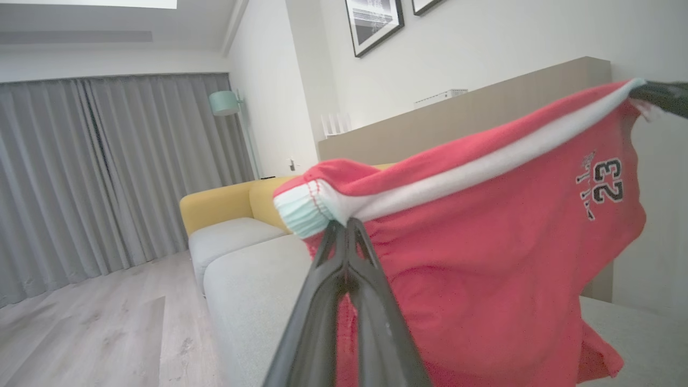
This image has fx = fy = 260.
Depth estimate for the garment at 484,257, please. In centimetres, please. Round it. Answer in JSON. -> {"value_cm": 14}
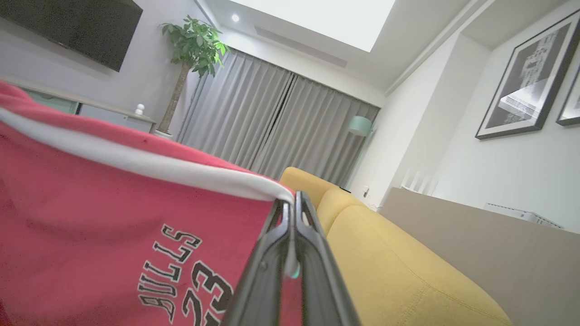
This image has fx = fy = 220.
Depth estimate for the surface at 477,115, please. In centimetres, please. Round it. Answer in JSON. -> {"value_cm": 147}
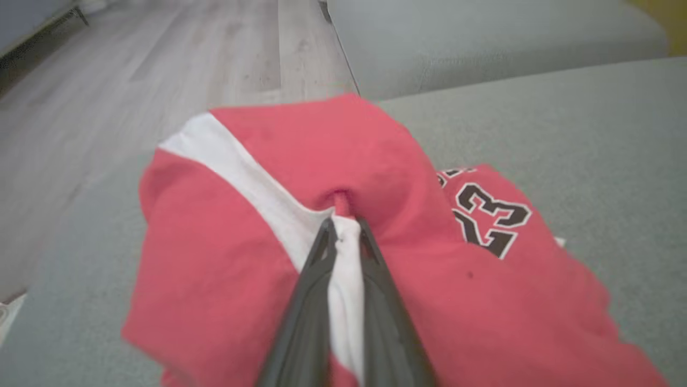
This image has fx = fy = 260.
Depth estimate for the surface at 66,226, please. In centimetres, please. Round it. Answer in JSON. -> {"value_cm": 22}
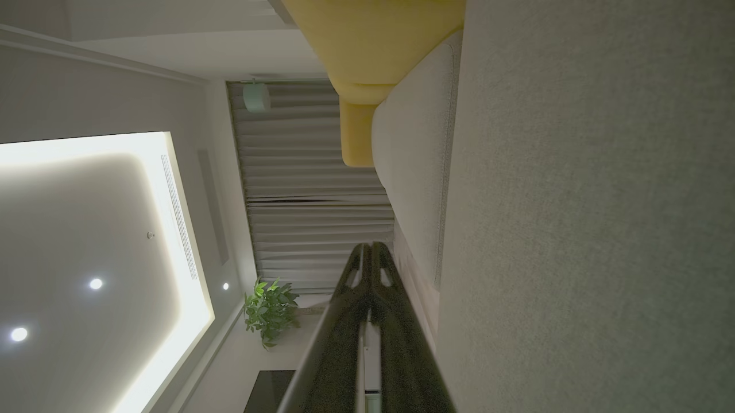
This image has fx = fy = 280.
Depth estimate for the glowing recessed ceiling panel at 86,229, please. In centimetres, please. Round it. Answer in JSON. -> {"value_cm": 188}
